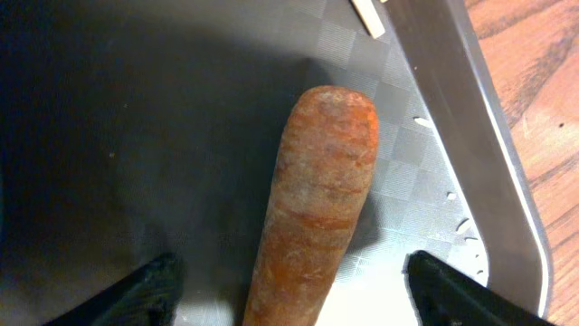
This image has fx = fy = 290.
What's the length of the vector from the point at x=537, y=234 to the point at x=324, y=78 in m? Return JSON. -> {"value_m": 0.094}
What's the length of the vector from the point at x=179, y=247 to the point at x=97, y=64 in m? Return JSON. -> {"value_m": 0.060}
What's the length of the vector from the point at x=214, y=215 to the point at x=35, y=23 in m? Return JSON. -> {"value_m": 0.073}
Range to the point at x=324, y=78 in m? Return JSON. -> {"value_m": 0.096}
